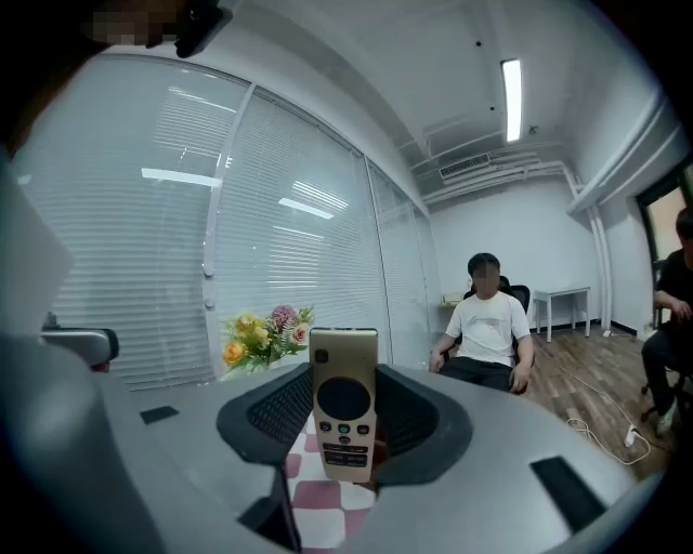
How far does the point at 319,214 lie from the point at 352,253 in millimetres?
305

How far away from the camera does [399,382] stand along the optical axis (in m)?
0.075

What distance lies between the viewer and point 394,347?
1.240 meters

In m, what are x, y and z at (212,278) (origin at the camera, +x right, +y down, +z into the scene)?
(-0.425, -0.014, 0.438)

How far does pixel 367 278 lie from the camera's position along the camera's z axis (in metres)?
1.080

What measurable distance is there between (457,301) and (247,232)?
315.2 cm

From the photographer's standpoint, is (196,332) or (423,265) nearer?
(196,332)

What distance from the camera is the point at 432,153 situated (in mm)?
2152

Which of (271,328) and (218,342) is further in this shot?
(218,342)

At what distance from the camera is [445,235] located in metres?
2.774

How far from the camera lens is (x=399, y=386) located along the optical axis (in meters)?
0.075

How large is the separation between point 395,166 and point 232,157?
207.6cm

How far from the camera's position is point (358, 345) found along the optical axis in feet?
0.325

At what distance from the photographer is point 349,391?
0.097 metres

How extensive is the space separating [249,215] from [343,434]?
2.287 feet

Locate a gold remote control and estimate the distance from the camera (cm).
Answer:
[344,407], 9.6 cm

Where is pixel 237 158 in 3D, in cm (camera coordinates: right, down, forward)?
(-45.4, -52.3, 51.2)

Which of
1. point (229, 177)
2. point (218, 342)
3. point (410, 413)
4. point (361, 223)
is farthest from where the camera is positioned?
point (361, 223)
